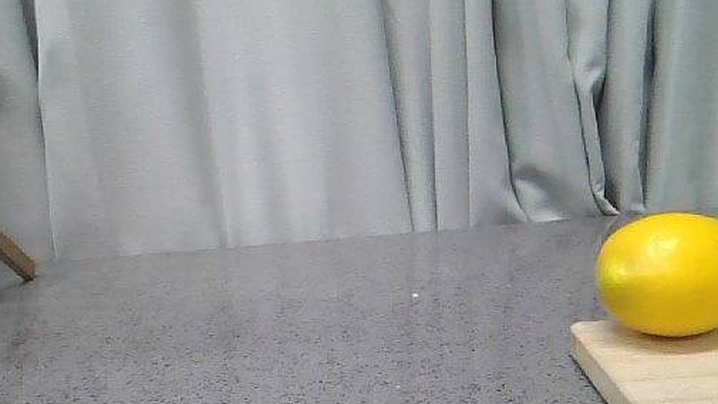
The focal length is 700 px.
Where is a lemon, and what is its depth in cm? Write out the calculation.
Pixel: (676, 273)
Opposite edges: (678, 212), (678, 336)
Size in pixels = 336 - 212 = 124 px
Physical size ~ 6.3 cm
Distance from the camera = focal length * physical size / size in pixels = 700 * 6.3 / 124 = 35.6 cm
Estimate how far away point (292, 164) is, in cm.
71.6
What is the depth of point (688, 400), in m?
0.311
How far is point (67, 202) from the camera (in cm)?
72.6
